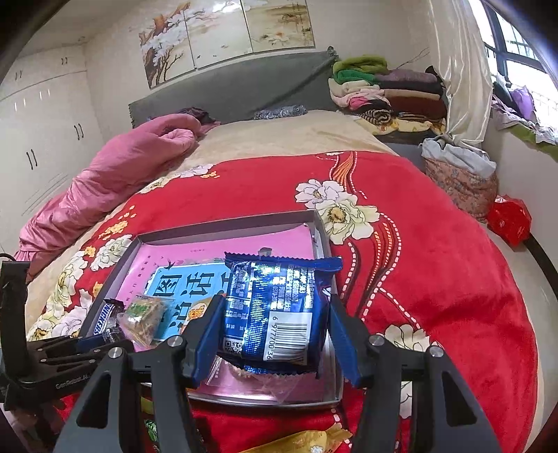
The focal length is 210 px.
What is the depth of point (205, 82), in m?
1.532
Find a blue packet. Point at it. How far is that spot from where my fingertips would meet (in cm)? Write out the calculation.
Where the fingertips would meet: pixel (278, 302), depth ≈ 12.9 cm
Blue packet: pixel (279, 310), depth ≈ 10.1 cm
Forward = object depth - fingertip depth = 10.1 - 12.9 = -2.8 cm
Right of the fingertips ≈ 0.0 cm
Down from the fingertips ≈ -0.4 cm
Distance = √(forward² + right² + down²) = √((-2.8)² + 0.0² + (-0.4)²) = 2.8 cm
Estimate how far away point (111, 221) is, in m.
0.445
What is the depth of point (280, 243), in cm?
27.4
